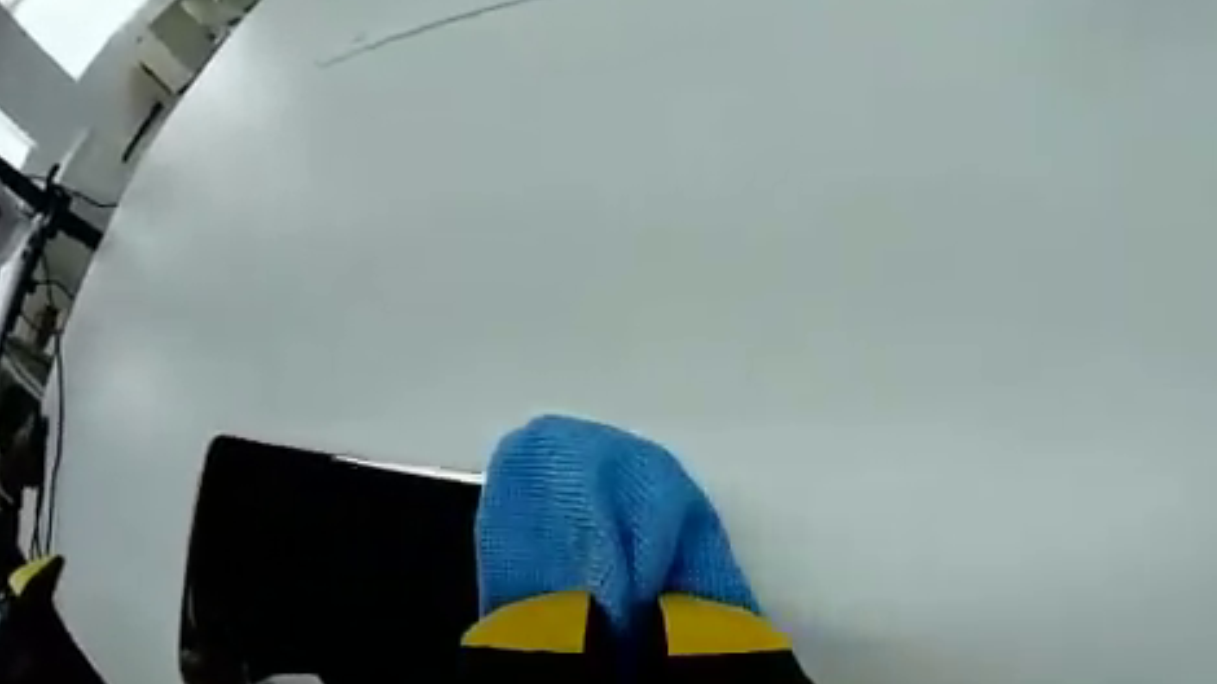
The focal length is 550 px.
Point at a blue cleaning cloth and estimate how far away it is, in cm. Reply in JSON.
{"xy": [591, 509], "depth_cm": 10.5}
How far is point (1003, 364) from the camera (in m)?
0.155
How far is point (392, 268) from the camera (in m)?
0.251
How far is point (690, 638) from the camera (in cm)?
8.6
